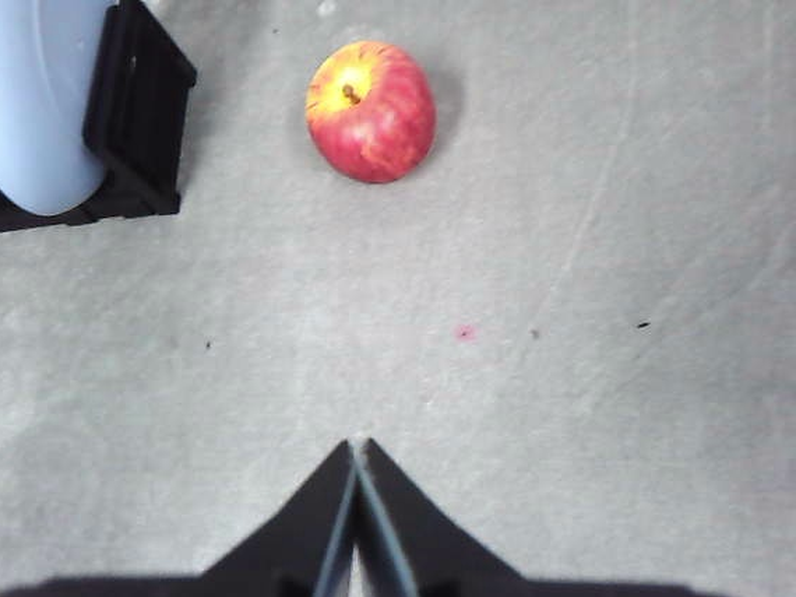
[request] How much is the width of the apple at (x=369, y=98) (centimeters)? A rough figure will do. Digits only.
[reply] 7
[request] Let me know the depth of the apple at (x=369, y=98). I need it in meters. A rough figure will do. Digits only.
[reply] 0.34
